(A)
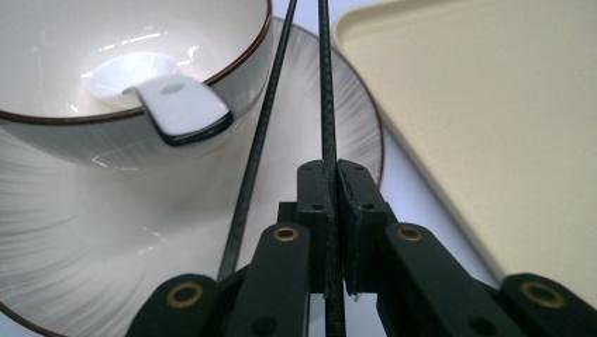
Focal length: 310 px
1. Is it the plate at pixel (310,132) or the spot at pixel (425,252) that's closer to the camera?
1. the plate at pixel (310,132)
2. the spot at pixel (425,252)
2.
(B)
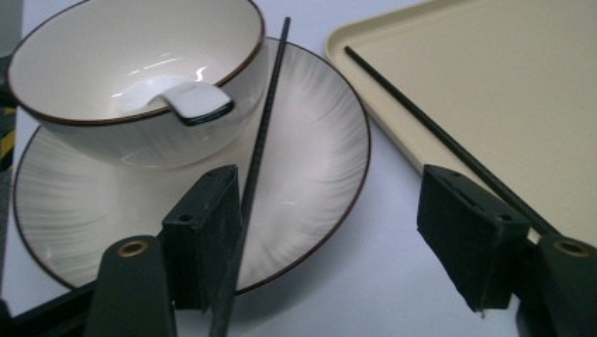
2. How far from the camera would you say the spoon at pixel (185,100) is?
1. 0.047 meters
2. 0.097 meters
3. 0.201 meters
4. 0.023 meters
2.
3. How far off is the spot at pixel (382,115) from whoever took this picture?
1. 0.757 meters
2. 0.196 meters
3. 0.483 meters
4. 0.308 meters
2.
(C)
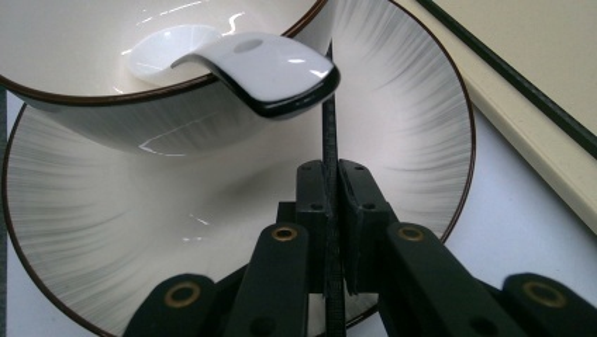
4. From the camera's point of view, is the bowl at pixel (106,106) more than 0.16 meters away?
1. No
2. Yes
1.
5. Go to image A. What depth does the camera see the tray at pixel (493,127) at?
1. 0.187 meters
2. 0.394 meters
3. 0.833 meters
1.
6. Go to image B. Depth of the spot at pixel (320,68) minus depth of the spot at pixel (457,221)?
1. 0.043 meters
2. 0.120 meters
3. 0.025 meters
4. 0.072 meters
2.
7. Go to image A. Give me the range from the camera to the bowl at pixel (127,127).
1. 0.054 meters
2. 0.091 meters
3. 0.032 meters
2.
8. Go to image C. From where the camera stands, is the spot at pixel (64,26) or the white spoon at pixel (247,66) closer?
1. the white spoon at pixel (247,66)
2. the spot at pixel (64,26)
1.
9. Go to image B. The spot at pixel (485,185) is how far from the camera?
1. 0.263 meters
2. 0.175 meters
2.
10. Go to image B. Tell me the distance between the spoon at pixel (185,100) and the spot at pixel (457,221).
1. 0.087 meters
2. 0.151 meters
1.
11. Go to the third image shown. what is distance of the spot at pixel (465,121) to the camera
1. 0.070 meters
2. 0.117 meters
2.
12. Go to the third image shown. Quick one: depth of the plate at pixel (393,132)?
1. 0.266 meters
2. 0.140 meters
2.
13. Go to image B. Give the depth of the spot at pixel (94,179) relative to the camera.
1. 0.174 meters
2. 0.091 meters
1.
